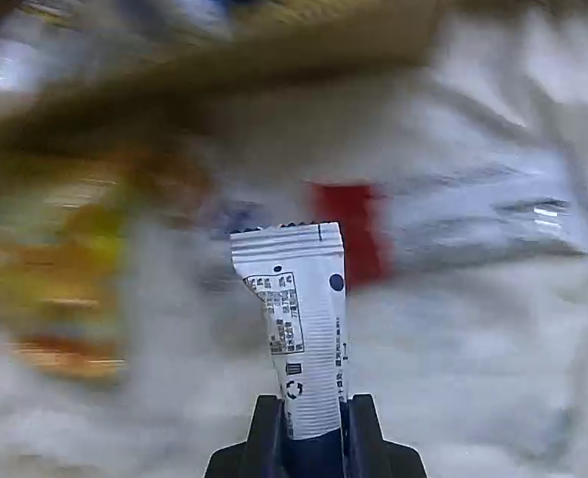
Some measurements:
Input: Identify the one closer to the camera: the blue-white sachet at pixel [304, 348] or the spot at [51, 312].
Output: The blue-white sachet at pixel [304, 348]
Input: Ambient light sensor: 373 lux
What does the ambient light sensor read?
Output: The ambient light sensor reads 373 lux.
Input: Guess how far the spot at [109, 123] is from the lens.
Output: 7.4 inches
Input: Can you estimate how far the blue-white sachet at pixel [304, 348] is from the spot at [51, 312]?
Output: 4.7 inches
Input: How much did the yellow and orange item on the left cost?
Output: Can't tell from the photo.
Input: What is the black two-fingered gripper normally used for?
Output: Grasping and holding objects.
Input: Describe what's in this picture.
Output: A black gripper holds a narrow white and dark blue packet with printed text, above a blurry pale cloth with a red and white packet and a yellow and orange item on it.
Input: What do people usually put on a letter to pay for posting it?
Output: A postage stamp.
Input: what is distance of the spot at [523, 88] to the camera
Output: 6.6 inches
